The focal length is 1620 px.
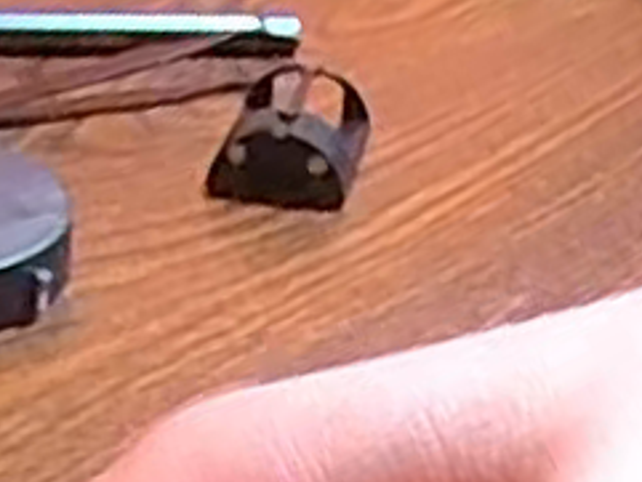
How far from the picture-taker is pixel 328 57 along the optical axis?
43.2 centimetres

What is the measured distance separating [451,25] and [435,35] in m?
0.012

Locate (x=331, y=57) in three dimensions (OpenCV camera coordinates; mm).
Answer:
(3, -49, 432)

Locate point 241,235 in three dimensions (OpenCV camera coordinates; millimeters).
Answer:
(-17, -1, 334)

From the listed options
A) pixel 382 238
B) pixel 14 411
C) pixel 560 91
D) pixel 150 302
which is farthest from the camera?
pixel 560 91

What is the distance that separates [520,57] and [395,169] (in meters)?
0.091

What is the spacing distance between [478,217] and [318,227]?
0.036 metres

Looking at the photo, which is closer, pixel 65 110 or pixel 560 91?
pixel 65 110

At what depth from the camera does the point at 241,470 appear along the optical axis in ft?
0.446

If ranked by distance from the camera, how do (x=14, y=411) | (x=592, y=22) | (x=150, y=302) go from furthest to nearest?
(x=592, y=22)
(x=150, y=302)
(x=14, y=411)

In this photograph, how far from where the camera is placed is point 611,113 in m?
0.415

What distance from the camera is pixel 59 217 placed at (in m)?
0.304

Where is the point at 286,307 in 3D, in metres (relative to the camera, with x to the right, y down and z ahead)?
(-0.007, 0.013, 0.307)

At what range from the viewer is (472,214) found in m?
0.353

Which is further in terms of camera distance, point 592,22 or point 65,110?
point 592,22

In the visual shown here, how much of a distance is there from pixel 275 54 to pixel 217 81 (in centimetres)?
2.1

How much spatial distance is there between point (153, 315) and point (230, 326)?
0.014m

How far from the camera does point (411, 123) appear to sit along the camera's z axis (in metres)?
0.393

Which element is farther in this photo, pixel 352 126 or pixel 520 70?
pixel 520 70

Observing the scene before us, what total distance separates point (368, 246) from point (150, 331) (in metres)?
0.059

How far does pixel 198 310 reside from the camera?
0.302m

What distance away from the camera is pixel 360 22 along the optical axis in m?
0.461

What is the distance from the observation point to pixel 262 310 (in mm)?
305
